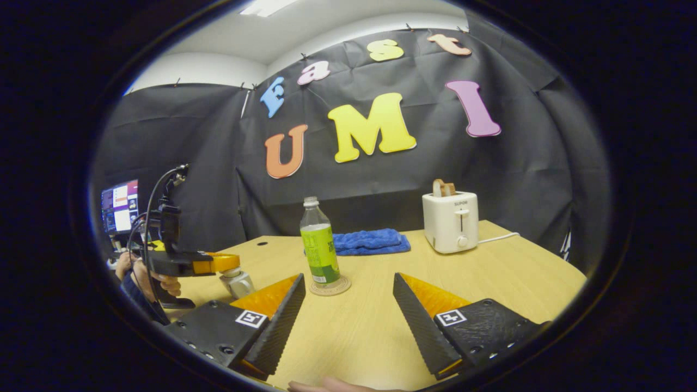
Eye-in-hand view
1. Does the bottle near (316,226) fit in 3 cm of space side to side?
No
